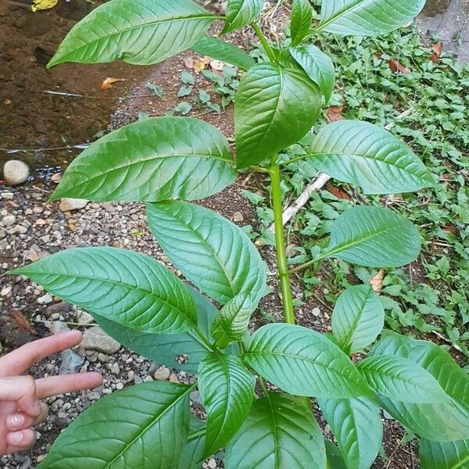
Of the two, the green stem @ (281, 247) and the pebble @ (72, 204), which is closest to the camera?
The closer one is the green stem.
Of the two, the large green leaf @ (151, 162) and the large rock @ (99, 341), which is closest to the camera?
The closer one is the large green leaf.
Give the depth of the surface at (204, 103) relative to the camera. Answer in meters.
It's roughly 1.636 m from the lens.
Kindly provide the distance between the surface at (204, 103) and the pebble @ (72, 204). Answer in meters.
Roughly 0.374 m in a straight line.
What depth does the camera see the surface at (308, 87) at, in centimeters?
Its depth is about 88.8 cm.
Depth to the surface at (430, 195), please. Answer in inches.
That's 65.1 in.
